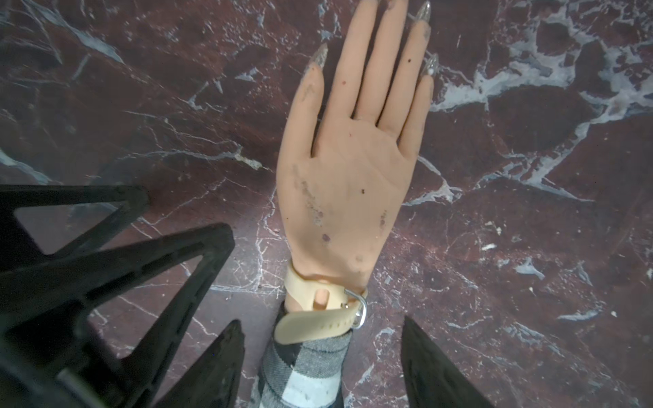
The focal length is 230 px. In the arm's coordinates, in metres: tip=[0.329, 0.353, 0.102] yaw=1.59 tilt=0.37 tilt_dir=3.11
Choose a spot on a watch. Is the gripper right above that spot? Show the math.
Watch: pixel (318, 327)
Where the gripper would land: (321, 286)
Error right in the picture ~ -0.001 m
Error up in the picture ~ -0.019 m
Picture right, in the arm's axes = (cos(yaw), sin(yaw)) = (cos(1.59), sin(1.59)) = (-0.019, 1.000)
Picture up, in the arm's axes = (-sin(yaw), cos(yaw)) = (-1.000, -0.019)
Move = error right * picture right + error up * picture up = -0.001 * (-0.019, 1.000) + (-0.019) * (-1.000, -0.019) = (0.019, -0.001) m
Goal = tip + move = (0.329, 0.353) + (0.019, -0.001) = (0.348, 0.352) m
Length of the move = sqrt(0.019**2 + (-0.001)**2) = 0.019 m
Lined up (within 0.02 m)? 0.019 < 0.02, so yes
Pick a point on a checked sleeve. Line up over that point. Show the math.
Checked sleeve: pixel (304, 374)
Where the gripper would land: (321, 286)
Error right in the picture ~ -0.010 m
Error up in the picture ~ -0.053 m
Picture right, in the arm's axes = (cos(yaw), sin(yaw)) = (cos(1.59), sin(1.59)) = (-0.019, 1.000)
Picture up, in the arm's axes = (-sin(yaw), cos(yaw)) = (-1.000, -0.019)
Move = error right * picture right + error up * picture up = -0.010 * (-0.019, 1.000) + (-0.053) * (-1.000, -0.019) = (0.053, -0.009) m
Goal = tip + move = (0.329, 0.353) + (0.053, -0.009) = (0.382, 0.344) m
Length of the move = sqrt(0.053**2 + (-0.009)**2) = 0.054 m
Lined up before moving (within 0.02 m)? 0.054 >= 0.02, so no
